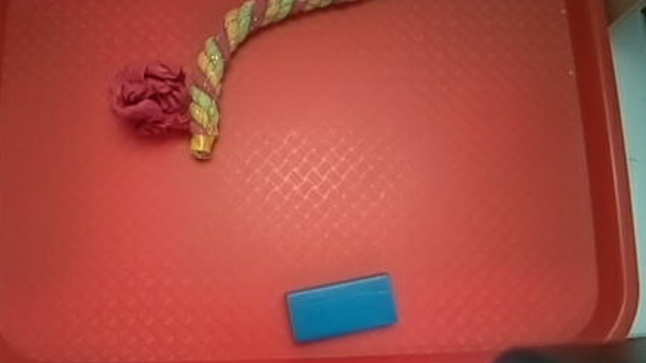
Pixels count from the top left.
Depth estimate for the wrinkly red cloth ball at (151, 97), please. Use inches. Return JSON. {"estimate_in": 11.2}
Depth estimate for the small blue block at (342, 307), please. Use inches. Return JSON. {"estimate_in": 11.1}
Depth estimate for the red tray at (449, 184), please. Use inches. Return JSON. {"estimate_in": 11.8}
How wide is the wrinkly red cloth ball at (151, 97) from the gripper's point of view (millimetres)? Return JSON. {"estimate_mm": 46}
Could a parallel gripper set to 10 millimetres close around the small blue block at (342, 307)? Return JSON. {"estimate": false}
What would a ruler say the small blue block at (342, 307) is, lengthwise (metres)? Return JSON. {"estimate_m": 0.063}
